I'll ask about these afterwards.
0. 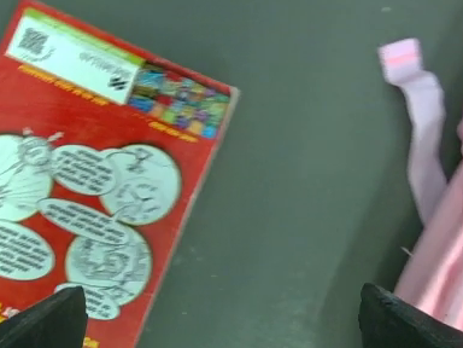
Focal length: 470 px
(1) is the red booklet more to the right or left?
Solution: left
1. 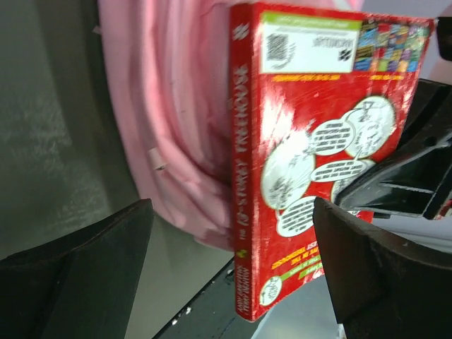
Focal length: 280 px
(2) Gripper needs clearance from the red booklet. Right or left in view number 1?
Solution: left
